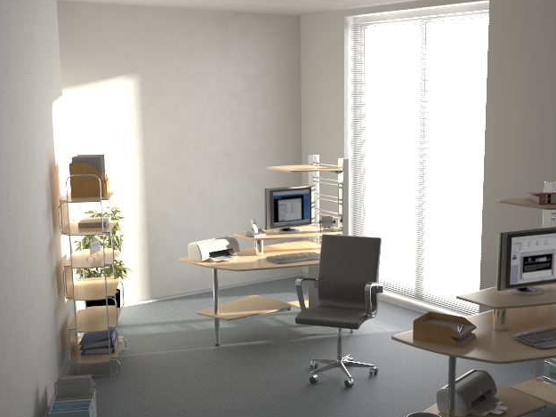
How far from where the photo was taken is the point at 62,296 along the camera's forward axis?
6.38 metres

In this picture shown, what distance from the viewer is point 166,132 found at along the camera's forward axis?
824cm

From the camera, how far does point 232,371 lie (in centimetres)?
623

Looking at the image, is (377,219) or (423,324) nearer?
(423,324)

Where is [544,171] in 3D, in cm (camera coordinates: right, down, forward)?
(218, -31, 632)

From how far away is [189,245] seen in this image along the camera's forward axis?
6.88m

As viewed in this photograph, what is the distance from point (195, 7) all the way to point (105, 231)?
9.88 feet

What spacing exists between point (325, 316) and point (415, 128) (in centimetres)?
265

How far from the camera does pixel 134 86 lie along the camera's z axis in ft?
26.2

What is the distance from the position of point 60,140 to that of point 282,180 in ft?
10.2

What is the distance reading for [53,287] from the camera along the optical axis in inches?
236

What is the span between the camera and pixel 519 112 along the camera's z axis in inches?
255

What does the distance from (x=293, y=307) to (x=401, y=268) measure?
3.99 ft

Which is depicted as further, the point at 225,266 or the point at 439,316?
the point at 225,266

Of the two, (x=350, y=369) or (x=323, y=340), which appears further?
(x=323, y=340)

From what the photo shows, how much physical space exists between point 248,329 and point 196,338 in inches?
20.2

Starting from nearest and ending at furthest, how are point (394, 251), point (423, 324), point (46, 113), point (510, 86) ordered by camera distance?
point (423, 324) → point (46, 113) → point (510, 86) → point (394, 251)

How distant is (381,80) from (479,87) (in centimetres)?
137

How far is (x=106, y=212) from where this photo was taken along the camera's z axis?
7.99 metres

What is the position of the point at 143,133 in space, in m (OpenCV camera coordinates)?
(-1.35, -0.75, 8.11)

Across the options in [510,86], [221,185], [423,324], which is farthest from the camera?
[221,185]

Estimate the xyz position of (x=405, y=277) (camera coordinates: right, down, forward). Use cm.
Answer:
(130, 71, 797)

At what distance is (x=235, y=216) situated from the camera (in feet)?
28.9
